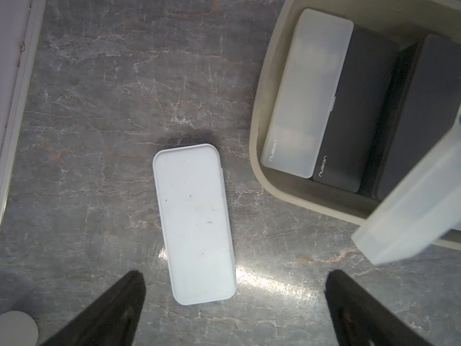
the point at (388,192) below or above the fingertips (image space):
above
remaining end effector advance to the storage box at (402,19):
25.0 cm
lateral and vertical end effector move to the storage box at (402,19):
right by 22.7 cm, then up by 13.9 cm
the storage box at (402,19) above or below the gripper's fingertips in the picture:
above
